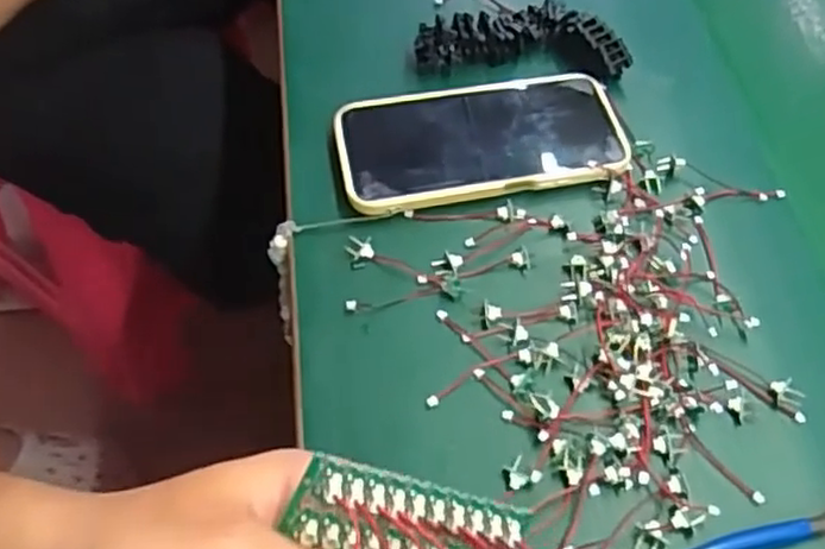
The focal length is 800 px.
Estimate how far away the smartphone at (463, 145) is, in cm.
48.4
